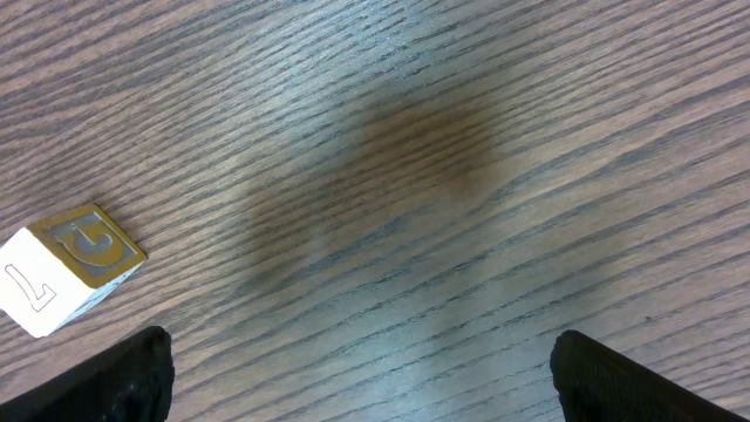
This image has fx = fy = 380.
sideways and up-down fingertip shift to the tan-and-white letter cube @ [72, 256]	Left by 0.107 m, up by 0.000 m
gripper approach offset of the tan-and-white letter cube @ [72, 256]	0.043 m
